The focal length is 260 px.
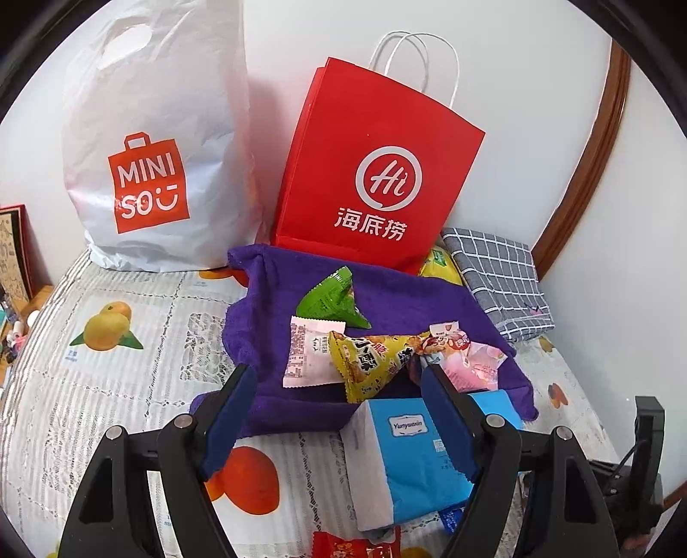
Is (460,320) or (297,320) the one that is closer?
(297,320)

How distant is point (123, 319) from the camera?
19.8cm

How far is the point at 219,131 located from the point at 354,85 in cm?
14.2

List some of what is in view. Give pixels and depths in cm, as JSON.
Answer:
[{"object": "blue tissue pack", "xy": [408, 459], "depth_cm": 13.4}, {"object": "yellow triangular packet", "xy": [369, 361], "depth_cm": 21.4}, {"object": "pink-white packet", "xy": [307, 356], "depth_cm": 22.5}, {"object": "purple towel", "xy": [399, 301], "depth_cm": 36.7}, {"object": "green packet", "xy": [331, 298], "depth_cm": 26.1}]

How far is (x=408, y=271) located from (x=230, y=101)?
1.081 ft

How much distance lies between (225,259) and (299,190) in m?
0.12

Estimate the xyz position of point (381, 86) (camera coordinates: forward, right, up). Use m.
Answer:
(0.208, 0.044, 0.223)

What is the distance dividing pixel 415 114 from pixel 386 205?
0.12 m

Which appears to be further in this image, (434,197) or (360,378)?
(434,197)

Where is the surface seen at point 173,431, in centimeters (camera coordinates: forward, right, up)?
(6.0, -5.0, -4.0)

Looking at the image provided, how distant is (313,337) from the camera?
242 millimetres

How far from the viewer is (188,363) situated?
0.643 feet

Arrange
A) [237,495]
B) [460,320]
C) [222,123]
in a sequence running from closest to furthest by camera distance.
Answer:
[237,495] < [222,123] < [460,320]

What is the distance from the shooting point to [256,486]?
142 millimetres

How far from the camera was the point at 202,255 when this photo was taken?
272 mm

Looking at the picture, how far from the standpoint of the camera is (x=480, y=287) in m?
0.39

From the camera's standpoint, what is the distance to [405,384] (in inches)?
9.71

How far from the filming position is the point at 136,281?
24.0 centimetres
